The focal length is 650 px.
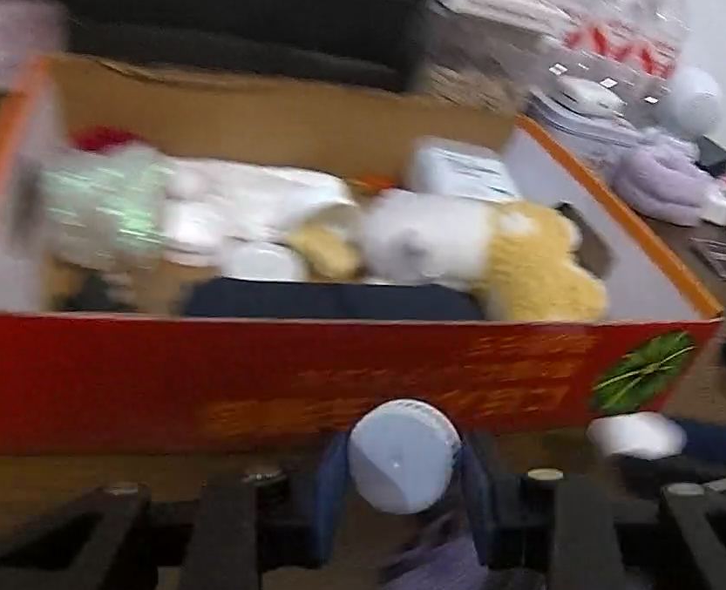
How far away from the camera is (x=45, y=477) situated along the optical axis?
0.689 ft

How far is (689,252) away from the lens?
20.41 inches

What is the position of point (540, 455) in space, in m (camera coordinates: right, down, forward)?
(0.079, 0.072, 0.279)

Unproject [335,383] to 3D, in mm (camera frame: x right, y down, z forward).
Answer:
(-10, 31, 225)

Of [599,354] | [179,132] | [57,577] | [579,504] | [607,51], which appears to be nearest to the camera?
[57,577]

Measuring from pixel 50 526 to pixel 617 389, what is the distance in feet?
0.857

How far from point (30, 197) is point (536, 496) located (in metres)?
0.266

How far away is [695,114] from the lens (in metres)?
0.617

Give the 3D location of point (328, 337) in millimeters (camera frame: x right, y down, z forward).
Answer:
(-11, 14, 209)

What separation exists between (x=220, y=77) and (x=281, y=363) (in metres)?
0.234

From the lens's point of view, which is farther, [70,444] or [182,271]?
[182,271]

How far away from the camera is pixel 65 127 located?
35.6 centimetres

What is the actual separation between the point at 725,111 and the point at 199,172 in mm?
652

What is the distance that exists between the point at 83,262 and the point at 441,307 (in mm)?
166

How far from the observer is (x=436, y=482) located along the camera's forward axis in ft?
0.464

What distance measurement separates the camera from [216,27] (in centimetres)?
44.3

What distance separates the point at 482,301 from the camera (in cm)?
33.0

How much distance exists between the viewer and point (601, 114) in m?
0.538

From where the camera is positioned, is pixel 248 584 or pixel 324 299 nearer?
pixel 248 584

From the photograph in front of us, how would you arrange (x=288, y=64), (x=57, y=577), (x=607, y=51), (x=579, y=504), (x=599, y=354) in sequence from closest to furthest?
(x=57, y=577) < (x=579, y=504) < (x=599, y=354) < (x=288, y=64) < (x=607, y=51)

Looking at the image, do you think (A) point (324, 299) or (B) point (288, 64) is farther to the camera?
(B) point (288, 64)

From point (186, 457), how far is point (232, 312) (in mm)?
61

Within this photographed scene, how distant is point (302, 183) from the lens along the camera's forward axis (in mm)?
399
